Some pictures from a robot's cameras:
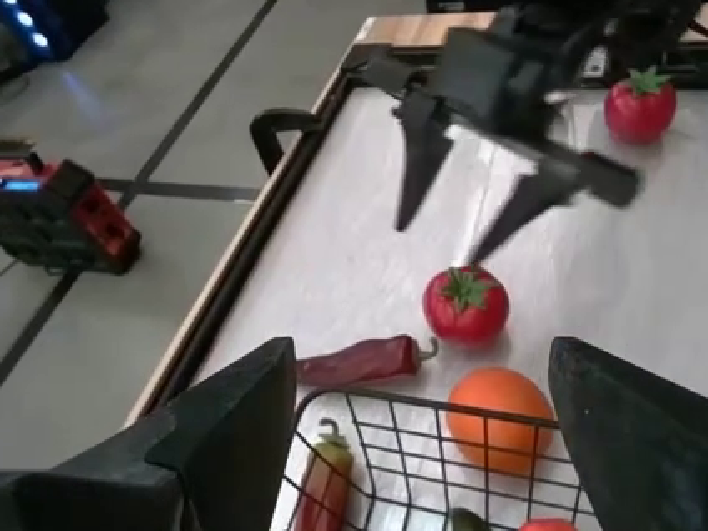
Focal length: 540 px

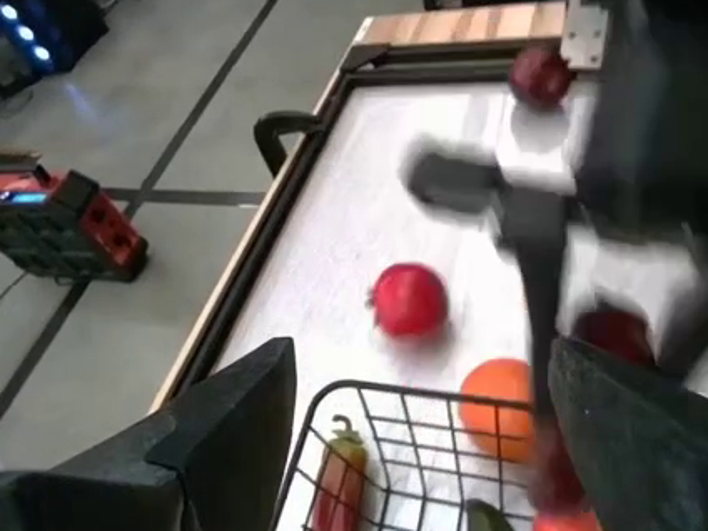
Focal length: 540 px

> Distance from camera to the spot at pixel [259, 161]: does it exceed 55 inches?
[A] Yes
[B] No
A
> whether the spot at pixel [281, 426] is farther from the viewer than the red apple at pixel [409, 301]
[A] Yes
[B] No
B
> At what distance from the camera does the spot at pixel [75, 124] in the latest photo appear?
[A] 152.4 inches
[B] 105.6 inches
B
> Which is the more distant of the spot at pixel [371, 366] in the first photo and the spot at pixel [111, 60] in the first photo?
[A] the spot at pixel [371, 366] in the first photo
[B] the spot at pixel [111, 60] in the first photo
B
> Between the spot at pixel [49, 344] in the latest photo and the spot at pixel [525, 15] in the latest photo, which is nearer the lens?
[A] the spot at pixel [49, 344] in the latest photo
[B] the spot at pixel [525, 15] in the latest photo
B
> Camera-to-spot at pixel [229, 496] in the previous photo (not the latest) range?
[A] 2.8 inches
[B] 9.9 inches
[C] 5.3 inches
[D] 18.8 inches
A
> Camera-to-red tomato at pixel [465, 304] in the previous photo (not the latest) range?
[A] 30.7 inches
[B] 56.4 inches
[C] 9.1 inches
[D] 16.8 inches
D
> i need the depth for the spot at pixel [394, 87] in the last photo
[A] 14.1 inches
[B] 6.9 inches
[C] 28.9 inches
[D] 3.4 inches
C
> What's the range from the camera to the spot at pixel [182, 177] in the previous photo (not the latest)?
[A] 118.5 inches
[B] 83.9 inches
B
